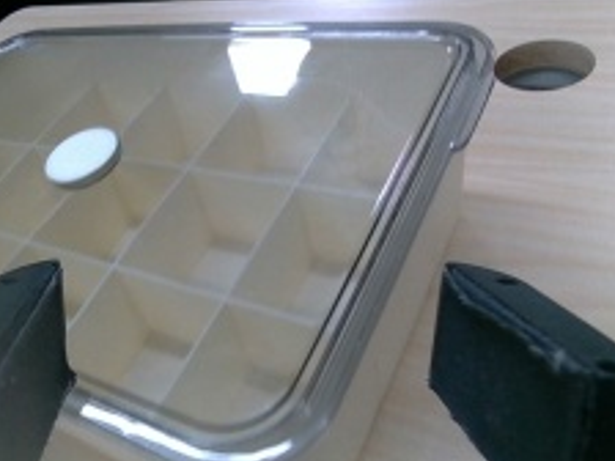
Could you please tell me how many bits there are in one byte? Eight bits
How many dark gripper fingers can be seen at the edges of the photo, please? Two
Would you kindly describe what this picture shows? A cream-coloured box divided into compartments, with a clear lid and a small round white object on top, sits on a pale surface between two dark gripper fingers.
Distance of the lid at x=166, y=207 from the lens? Answer in millimeters. 266 millimetres
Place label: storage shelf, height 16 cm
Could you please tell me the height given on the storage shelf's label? 16 cm
As seen in the photo, which lies farther from the camera: the point at x=498, y=174 or the point at x=97, y=360? The point at x=498, y=174
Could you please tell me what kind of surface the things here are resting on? A light wood-grain surface
As seen in the photo, which lies farther from the camera: the point at x=78, y=179 or the point at x=487, y=168? The point at x=487, y=168
Which has the larger depth value, the point at x=429, y=190 or the point at x=251, y=83? The point at x=251, y=83
